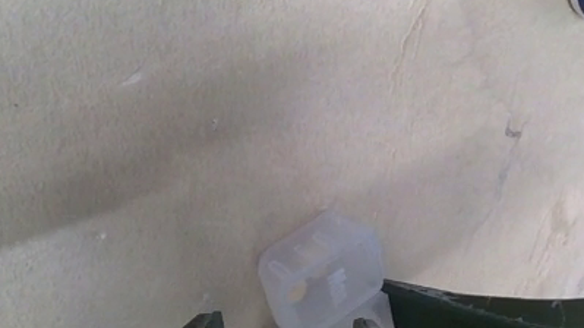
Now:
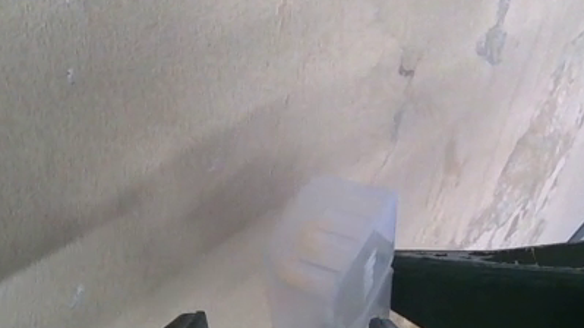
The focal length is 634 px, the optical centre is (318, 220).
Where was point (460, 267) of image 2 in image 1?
moved
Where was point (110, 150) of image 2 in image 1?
[240, 184]
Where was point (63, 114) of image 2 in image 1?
[207, 154]
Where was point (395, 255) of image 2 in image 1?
moved
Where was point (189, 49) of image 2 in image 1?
[311, 106]
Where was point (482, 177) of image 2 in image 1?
out of view
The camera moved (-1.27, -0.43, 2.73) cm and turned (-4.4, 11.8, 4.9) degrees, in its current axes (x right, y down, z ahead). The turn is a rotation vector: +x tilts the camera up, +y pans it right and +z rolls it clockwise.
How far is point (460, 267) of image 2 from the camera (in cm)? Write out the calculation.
Match in image 1: it moved, so can't triangulate
Depth ~ 17.2 cm
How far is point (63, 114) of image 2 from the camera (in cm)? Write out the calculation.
Match in image 1: (207, 154)
Lens distortion: small
With the camera's turn undone = (207, 154) rotated by (4.4, -11.8, -4.9) degrees = (55, 115)
Shift in x = 55 - 63 = -8 px, too small to triangulate
Depth ~ 14.6 cm
